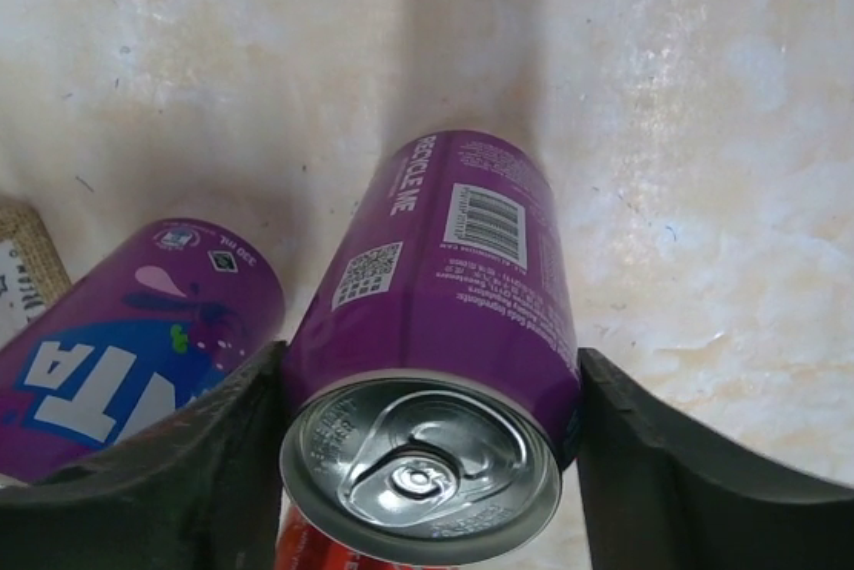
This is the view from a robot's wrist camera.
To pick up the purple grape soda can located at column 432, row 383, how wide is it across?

Close to 5.6 centimeters.

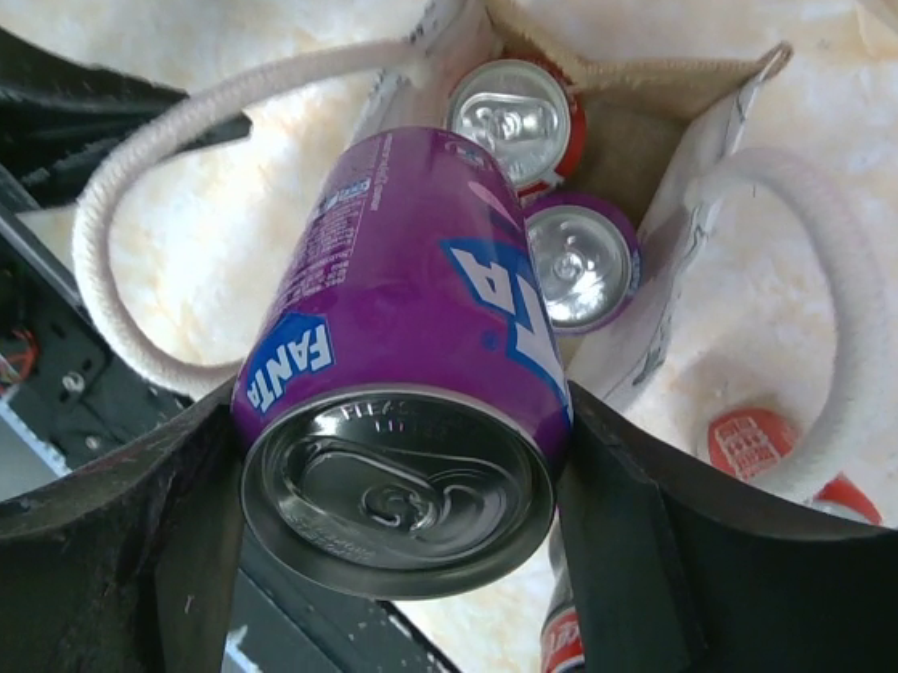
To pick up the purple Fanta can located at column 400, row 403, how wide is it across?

Close to 5.6 centimeters.

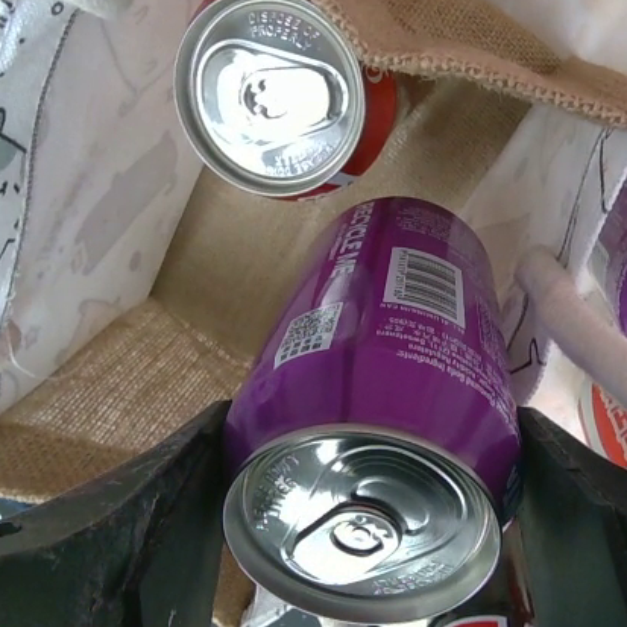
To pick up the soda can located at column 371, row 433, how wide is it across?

Close to 5.6 centimeters.

